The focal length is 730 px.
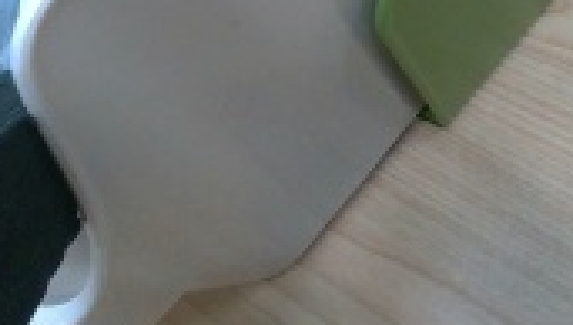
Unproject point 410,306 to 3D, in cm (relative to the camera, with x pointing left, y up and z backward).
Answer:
(-2.8, -3.2, -16.9)

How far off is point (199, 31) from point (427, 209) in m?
0.11

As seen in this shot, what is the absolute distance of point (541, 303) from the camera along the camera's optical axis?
0.17 metres

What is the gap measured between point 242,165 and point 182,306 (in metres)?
0.07

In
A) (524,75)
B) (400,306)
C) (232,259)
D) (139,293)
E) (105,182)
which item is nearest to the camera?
(105,182)

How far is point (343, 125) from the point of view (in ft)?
0.51

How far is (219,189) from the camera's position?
0.376 ft

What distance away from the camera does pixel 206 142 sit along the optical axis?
10.0cm

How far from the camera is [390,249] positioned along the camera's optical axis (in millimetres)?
177

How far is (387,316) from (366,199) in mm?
30

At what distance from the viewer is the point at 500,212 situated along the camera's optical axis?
17.9 cm

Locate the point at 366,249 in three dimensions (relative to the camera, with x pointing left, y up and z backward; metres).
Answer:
(-0.019, -0.020, -0.178)

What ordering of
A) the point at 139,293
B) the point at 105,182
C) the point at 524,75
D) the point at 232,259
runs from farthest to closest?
the point at 524,75 → the point at 232,259 → the point at 139,293 → the point at 105,182

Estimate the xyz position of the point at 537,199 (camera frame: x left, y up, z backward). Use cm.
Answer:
(-6.1, -0.9, -18.0)

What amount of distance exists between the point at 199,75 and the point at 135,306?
42mm

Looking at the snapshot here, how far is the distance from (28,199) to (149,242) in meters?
0.03

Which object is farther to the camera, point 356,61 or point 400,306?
point 400,306

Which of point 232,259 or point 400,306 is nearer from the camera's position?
point 232,259

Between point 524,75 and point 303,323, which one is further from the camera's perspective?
point 524,75

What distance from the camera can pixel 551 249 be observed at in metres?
0.17

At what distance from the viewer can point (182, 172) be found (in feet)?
0.33

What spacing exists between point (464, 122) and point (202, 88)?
0.382ft

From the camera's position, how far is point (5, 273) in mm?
76
